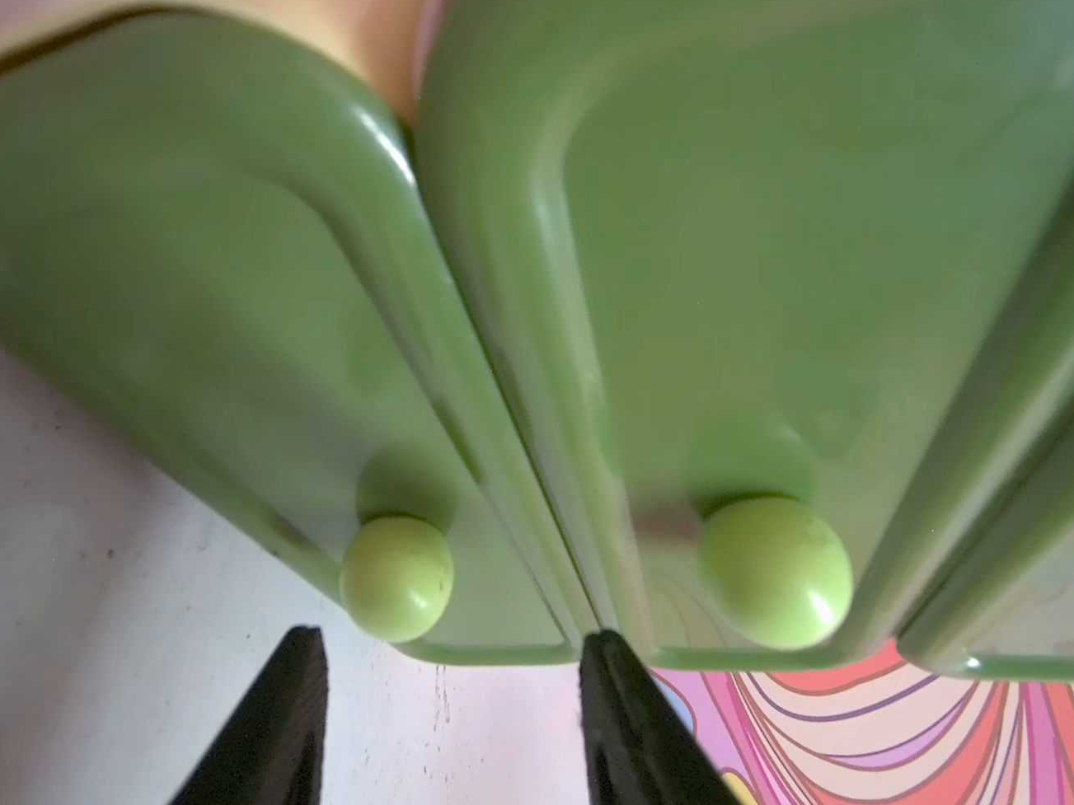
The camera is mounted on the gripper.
how far between the drawer at column 837, row 124 and the round light-green knob at column 771, row 557
Report lengths in metres. Round it. -> 0.07m.
Work out how far the drawer at column 837, row 124 is from the camera's viewpoint. Report lengths in metres. Round it. -> 0.05m.
Any idea how wide the round light-green knob at column 771, row 557 is (metres)? Round it. -> 0.02m.
